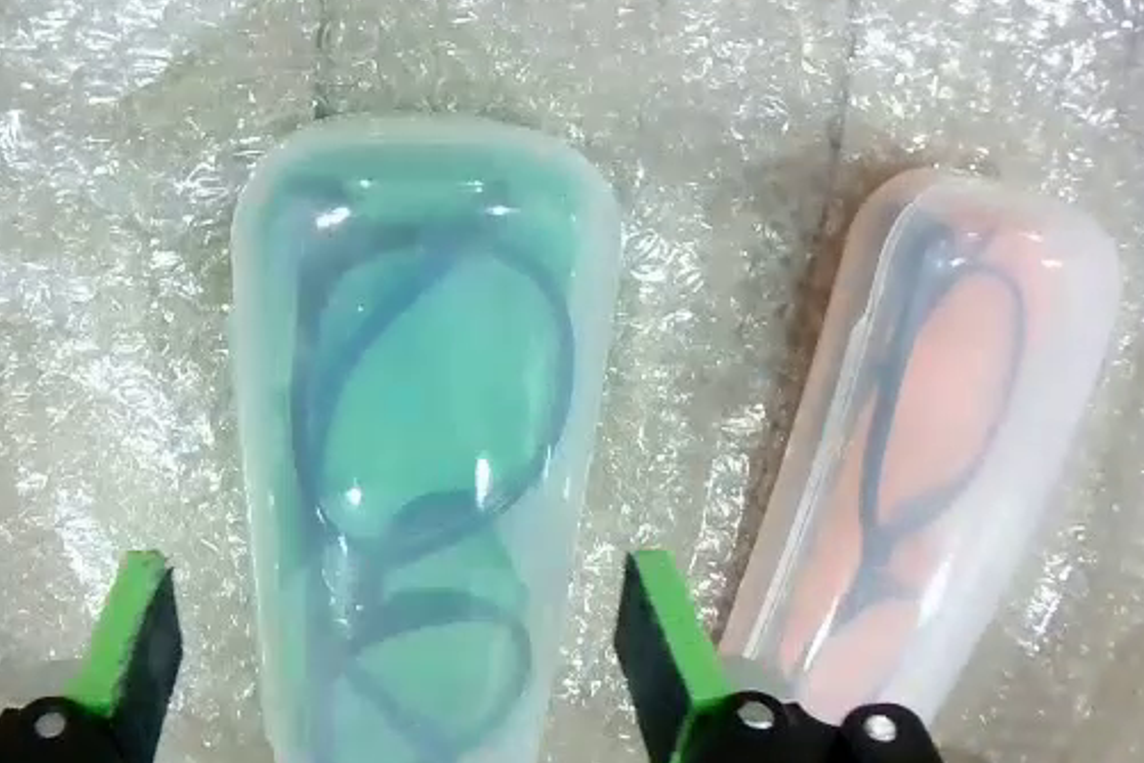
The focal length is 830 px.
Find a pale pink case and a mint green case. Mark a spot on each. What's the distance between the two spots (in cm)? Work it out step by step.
Pale pink case: at (935, 444), depth ≈ 14.5 cm
Mint green case: at (423, 467), depth ≈ 13.7 cm
Offset across the image ≈ 10.0 cm
Depth offset = 14.5 − 13.7 = 0.8 cm
Straight-line distance = √(offset across the image² + depth offset²) = √(10.0² + 0.8²) = 10.0 cm
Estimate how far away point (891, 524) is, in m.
0.151
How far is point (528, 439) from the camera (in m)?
0.140
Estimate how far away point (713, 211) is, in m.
0.140
